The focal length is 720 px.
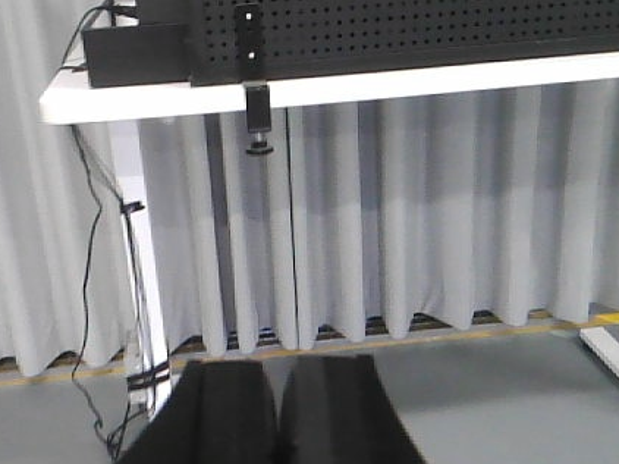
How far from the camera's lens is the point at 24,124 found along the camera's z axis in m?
1.575

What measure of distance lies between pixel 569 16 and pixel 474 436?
3.065 ft

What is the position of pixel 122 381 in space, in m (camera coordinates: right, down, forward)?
(-0.452, 0.360, 1.731)

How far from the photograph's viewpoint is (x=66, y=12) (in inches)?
59.61

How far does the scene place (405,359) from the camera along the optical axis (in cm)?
181.4

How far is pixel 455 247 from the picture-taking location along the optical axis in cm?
179.1

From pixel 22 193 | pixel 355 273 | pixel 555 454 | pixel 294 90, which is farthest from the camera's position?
pixel 355 273

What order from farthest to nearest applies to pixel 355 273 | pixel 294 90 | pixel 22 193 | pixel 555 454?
pixel 355 273
pixel 22 193
pixel 555 454
pixel 294 90

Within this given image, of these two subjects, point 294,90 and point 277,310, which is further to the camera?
point 277,310

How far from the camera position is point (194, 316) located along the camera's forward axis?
1.784 m

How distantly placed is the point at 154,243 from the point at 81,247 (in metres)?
0.168

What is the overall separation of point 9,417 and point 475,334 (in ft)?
3.766

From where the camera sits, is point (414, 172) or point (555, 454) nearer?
point (555, 454)

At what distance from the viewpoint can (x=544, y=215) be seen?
5.938ft

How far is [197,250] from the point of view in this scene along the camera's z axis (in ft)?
5.505

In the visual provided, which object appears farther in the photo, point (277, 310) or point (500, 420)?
point (277, 310)

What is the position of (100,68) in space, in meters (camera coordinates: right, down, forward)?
(-0.258, -0.202, 0.879)

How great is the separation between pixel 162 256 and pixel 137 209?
56.3 cm

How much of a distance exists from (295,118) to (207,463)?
151.2 cm

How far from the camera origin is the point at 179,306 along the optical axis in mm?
1772

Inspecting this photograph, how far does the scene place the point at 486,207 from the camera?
1791 mm

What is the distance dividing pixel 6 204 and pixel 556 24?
121.0cm

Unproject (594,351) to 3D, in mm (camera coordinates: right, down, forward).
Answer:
(685, 288, 1789)
